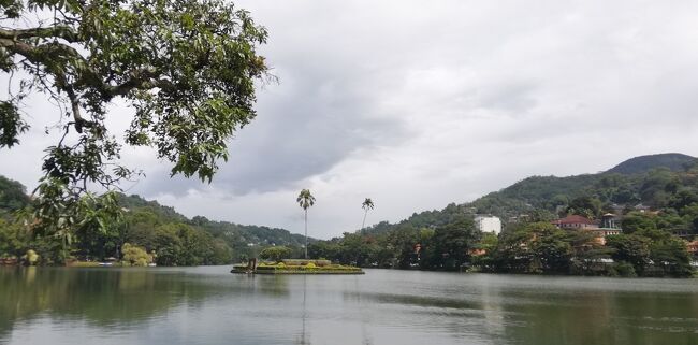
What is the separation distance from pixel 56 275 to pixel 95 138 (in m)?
66.3

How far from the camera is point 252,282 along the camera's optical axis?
57.4 metres

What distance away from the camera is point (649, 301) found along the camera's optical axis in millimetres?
38781

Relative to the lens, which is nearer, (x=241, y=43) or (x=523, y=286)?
(x=241, y=43)

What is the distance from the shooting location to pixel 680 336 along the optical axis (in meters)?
22.6

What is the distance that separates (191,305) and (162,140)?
25.0m

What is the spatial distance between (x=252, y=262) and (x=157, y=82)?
74.7m

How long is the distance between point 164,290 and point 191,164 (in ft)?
127

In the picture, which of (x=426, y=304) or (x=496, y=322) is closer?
(x=496, y=322)

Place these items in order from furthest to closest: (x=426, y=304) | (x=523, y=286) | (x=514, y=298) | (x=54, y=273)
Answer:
1. (x=54, y=273)
2. (x=523, y=286)
3. (x=514, y=298)
4. (x=426, y=304)

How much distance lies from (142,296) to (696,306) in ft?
127

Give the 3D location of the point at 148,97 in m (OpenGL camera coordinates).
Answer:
(-3.04, 1.14, -7.71)

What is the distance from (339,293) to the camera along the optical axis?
42.8 meters

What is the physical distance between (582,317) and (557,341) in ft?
29.8

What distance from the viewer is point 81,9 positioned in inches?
223

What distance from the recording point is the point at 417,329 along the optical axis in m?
23.4

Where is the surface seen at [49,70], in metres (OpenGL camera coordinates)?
(-3.62, 1.24, -6.16)

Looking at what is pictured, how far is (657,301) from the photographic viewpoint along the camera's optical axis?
38875mm

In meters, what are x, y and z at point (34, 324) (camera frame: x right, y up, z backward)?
(-13.48, -6.50, -21.83)

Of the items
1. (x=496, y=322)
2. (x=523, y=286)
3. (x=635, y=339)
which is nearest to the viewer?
(x=635, y=339)

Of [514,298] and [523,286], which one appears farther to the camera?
[523,286]

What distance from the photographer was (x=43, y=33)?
5.88m

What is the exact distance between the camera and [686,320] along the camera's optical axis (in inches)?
1094
